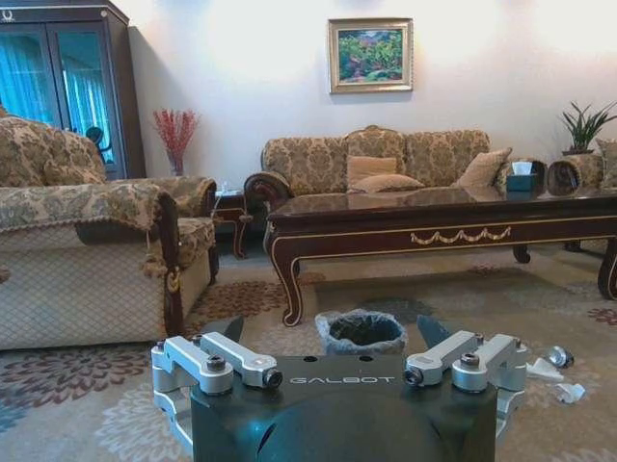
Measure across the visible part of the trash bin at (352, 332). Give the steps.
Physical size ≈ 23.8 cm
Endpoints: (318, 332), (405, 332)
Size in the image = 405 - 318 = 87 px
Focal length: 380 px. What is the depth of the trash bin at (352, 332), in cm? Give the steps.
Distance from the camera = focal length · physical size / size in the image = 380 · 23.8 / 87 = 104.0 cm
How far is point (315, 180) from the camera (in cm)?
340.2
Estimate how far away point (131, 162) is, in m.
3.352
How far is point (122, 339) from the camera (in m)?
1.509
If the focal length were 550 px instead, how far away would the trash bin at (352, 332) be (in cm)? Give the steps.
Distance from the camera = focal length · physical size / size in the image = 550 · 23.8 / 87 = 150.5 cm
